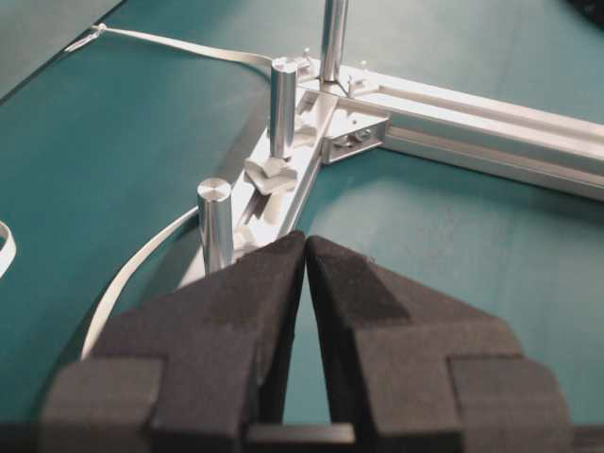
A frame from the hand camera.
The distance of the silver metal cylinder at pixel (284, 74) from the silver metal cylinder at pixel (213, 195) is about three inches.
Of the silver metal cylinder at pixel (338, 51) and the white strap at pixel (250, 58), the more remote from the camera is the white strap.
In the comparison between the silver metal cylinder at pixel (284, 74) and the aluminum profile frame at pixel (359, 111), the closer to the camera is the silver metal cylinder.
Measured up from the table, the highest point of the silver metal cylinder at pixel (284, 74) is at three inches.
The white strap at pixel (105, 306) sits eleven inches from the camera.
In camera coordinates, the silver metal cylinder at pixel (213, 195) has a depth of eight inches.
